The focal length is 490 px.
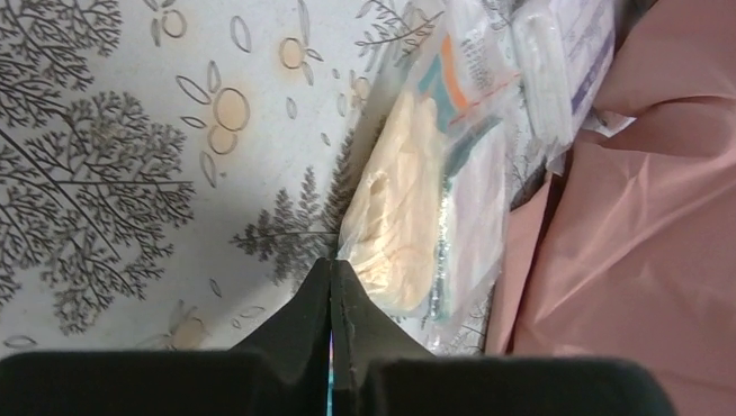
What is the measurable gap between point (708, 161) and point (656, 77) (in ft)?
0.233

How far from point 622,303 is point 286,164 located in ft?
0.816

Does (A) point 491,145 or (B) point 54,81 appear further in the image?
(A) point 491,145

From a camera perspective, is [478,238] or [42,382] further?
[478,238]

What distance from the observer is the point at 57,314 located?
0.096m

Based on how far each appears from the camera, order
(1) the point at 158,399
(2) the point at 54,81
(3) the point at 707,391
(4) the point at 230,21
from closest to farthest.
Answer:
(1) the point at 158,399
(2) the point at 54,81
(4) the point at 230,21
(3) the point at 707,391

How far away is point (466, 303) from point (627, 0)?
0.912 ft

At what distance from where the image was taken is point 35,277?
0.090 meters

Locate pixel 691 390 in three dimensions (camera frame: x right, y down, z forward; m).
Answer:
(0.175, 0.099, 0.274)

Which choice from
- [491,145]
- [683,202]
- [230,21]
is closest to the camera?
[230,21]

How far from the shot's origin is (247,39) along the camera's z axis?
0.380 feet

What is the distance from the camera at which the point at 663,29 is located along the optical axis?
34.5 centimetres

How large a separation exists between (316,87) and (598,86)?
8.31 inches

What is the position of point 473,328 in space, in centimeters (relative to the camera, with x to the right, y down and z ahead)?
(6.5, 7.5, 30.7)

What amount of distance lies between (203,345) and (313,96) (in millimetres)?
76

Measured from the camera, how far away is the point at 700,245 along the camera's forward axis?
0.288m

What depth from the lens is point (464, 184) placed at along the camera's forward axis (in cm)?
21.7

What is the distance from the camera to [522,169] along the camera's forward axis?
299 millimetres

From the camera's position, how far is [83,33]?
0.283 ft

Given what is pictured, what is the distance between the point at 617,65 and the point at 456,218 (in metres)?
0.209

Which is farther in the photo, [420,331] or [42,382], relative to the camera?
[420,331]

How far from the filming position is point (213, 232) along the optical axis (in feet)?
0.403

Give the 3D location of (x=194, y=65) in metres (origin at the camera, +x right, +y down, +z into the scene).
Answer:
(-0.039, -0.032, 0.106)
